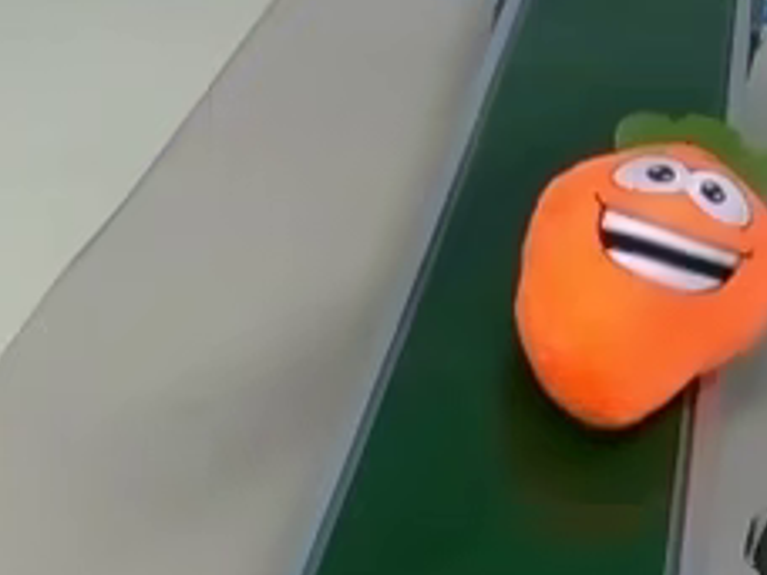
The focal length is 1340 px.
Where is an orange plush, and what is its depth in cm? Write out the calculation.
Location: (654, 247)
Edges: (582, 163), (717, 364)
Span in pixels = sqrt((717 - 582)**2 + (364 - 163)**2) = 242 px
Actual span ~ 6.7 cm
Depth = focal length * actual span / span in pixels = 1340 * 6.7 / 242 = 37.1 cm
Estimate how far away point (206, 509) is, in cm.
42.7
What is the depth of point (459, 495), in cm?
34.5
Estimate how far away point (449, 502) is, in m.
0.34
